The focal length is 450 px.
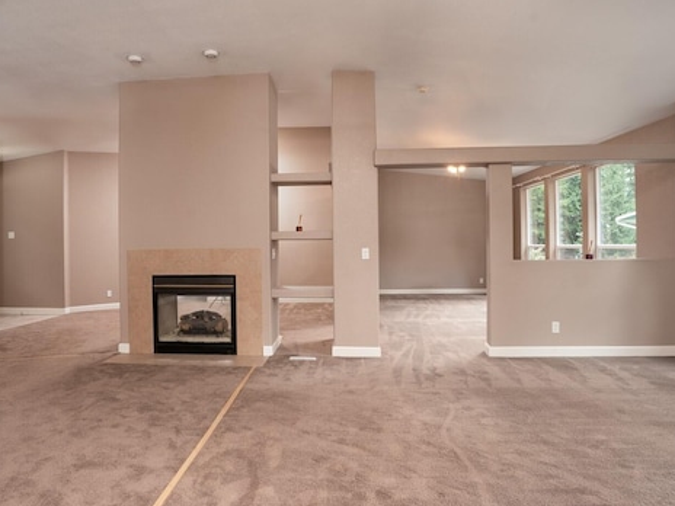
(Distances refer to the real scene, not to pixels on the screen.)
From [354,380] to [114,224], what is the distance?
22.3 feet

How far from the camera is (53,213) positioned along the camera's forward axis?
26.7 ft

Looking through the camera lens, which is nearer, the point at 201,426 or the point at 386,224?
the point at 201,426

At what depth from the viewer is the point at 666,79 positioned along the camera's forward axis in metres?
4.89

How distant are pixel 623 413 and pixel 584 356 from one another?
1819 millimetres

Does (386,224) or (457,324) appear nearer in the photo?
(457,324)

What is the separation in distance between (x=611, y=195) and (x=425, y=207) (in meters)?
4.22

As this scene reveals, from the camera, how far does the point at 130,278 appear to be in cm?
489

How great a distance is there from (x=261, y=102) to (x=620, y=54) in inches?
136

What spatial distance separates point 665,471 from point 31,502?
126 inches

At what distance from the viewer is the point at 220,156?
15.9 feet

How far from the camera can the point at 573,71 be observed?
15.8 ft

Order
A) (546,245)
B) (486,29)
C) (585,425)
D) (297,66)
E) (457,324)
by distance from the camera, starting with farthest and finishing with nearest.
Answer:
(546,245)
(457,324)
(297,66)
(486,29)
(585,425)

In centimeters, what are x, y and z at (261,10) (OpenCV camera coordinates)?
(-60, -189, 343)

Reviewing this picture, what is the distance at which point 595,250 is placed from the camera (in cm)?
823

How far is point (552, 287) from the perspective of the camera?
5.20 metres

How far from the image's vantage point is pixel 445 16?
361 centimetres

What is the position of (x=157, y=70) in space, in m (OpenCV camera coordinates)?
(-1.90, -1.93, 4.54)

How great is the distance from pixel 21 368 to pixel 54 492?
289cm

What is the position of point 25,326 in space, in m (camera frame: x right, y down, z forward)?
(-4.97, 1.17, 6.72)

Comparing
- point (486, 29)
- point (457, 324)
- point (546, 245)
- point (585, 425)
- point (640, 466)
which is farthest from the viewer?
point (546, 245)

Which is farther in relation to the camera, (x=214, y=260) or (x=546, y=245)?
(x=546, y=245)

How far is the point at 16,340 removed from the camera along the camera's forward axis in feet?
18.5
